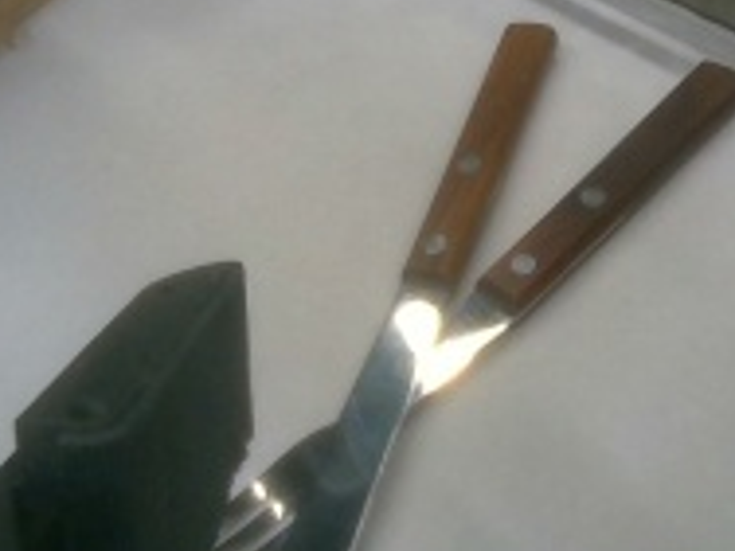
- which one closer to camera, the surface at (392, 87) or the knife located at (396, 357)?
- The knife located at (396, 357) is nearer the lens.
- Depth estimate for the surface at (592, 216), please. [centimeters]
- The depth is 20.4 centimeters.
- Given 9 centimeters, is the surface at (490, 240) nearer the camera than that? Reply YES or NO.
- NO
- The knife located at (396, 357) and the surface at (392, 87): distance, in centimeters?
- It's about 10.0 centimeters.
